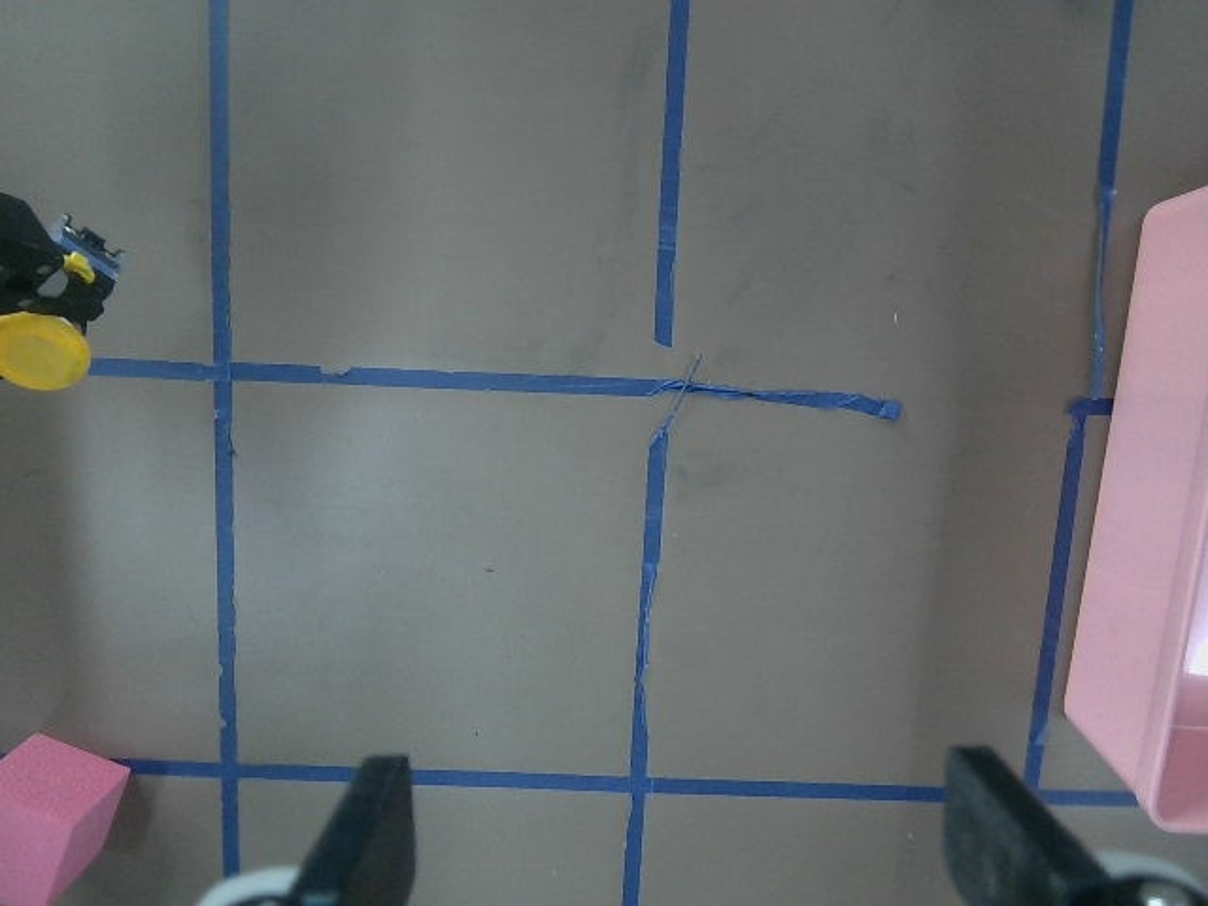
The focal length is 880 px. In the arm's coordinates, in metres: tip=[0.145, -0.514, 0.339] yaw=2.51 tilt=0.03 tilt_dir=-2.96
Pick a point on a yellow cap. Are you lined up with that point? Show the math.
Yellow cap: pixel (44, 348)
Where the gripper would land: (624, 507)
Gap right in the image ≈ -0.235 m
Gap up in the image ≈ 0.089 m
Image right, in the arm's axes = (cos(yaw), sin(yaw)) = (cos(2.51), sin(2.51)) = (-0.807, 0.590)
Image up, in the arm's axes = (-sin(yaw), cos(yaw)) = (-0.590, -0.807)
Move = gap right × image right + gap up × image up = -0.235 × (-0.807, 0.590) + 0.089 × (-0.590, -0.807) = (0.137, -0.210) m
Target = tip + move = (0.145, -0.514) + (0.137, -0.210) = (0.282, -0.724) m
Distance to move = √(0.137² + (-0.210)²) = 0.251 m
Lined up (within 0.02 m)? 0.251 ≥ 0.02, so no
